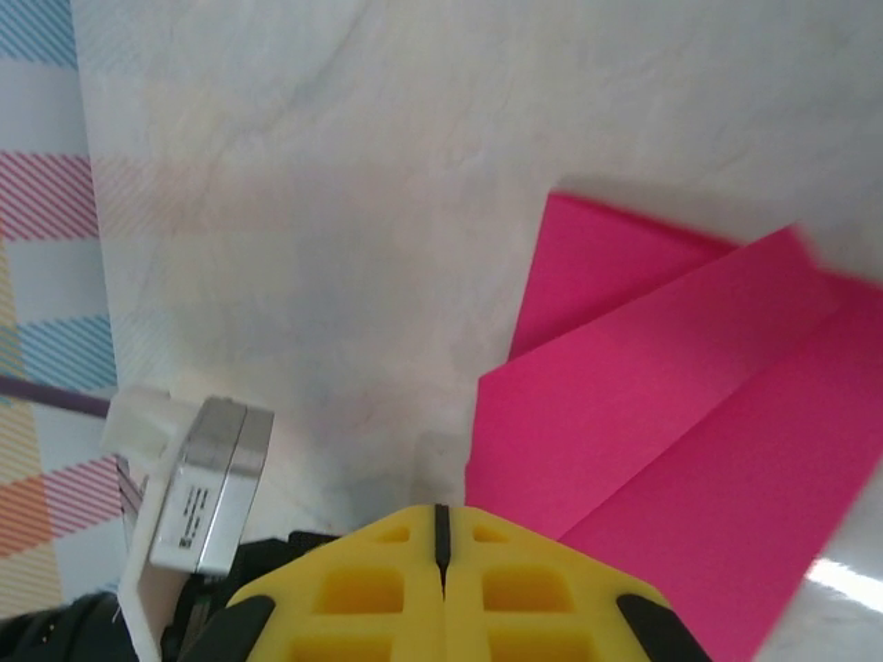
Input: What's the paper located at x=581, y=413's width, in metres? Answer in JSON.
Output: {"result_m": 0.036}
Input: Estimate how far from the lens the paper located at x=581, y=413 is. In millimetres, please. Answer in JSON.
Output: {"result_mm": 154}
